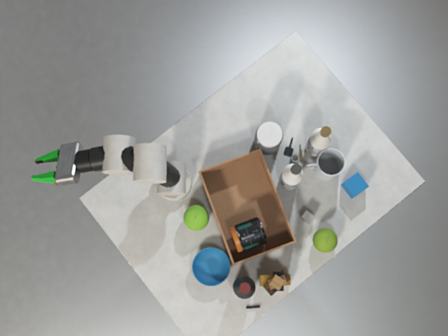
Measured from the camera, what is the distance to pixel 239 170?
2.02m

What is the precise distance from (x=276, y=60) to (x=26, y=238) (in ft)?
4.78

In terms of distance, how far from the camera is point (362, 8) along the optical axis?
3.02m

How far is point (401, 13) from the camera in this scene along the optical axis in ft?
9.89

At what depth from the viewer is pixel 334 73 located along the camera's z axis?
2971 millimetres

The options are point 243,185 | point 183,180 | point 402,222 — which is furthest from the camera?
point 402,222

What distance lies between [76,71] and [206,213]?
1.34m

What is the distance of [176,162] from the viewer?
187.6 centimetres

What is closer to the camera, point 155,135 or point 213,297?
point 213,297

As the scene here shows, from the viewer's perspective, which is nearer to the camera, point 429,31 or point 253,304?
point 253,304

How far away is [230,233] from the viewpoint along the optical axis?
78.12 inches

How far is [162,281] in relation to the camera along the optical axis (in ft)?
6.45

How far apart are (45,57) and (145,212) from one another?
1.32 m

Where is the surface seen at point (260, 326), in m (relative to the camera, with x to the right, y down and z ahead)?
(0.156, 0.685, 2.792)

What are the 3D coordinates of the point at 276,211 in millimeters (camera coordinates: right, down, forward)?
(161, 135, 1994)

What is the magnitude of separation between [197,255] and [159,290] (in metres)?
0.16

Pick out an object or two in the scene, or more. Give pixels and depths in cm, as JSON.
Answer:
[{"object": "jar", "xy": [268, 138], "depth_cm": 190.3}, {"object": "bowl", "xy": [211, 267], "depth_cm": 196.7}]

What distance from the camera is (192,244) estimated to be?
1.98m
